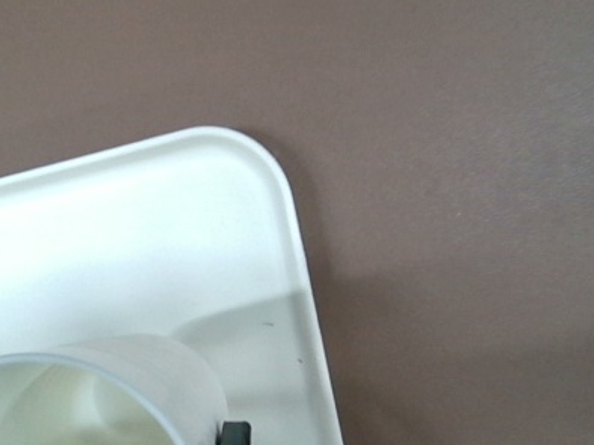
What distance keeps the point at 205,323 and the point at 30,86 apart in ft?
0.405

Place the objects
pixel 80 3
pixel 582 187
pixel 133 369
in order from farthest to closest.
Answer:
pixel 80 3 > pixel 582 187 > pixel 133 369

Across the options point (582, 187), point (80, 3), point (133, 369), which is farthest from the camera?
point (80, 3)

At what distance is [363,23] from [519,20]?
55 mm

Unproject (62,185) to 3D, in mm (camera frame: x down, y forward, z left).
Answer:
(-15, 233, 96)

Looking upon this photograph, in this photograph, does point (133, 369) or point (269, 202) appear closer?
point (133, 369)

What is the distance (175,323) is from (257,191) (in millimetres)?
61

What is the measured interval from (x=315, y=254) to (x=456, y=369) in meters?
0.066

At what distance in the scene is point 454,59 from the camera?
216 mm

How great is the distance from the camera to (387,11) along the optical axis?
0.219 m

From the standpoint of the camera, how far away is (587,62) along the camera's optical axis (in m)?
0.211

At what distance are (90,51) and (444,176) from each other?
0.148 meters

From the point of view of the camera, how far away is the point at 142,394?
128 mm

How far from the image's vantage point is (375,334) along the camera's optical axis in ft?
0.716

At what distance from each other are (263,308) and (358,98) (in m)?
0.086

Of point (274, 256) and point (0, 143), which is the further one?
point (0, 143)

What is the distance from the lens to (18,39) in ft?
0.782

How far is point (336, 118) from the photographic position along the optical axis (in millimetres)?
221

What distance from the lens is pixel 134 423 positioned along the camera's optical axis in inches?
7.96

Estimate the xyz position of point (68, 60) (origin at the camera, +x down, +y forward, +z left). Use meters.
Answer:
(-0.067, 0.235, 0.094)

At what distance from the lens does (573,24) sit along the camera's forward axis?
0.694ft

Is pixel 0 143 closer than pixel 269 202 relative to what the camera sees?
No

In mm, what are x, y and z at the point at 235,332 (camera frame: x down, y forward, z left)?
(42, 221, 24)
